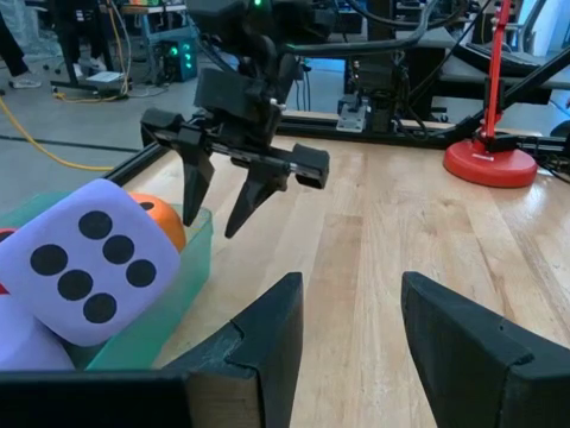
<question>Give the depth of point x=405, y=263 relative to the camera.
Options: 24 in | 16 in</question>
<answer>16 in</answer>
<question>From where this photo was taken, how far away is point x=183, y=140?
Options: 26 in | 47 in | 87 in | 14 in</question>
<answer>14 in</answer>
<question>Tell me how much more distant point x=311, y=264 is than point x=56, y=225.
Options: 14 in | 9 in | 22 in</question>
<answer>9 in</answer>
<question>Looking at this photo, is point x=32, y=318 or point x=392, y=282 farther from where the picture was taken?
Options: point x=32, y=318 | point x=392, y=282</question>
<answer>point x=392, y=282</answer>
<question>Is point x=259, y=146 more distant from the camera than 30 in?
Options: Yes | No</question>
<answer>No</answer>
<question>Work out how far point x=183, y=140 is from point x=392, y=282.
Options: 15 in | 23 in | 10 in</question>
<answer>10 in</answer>
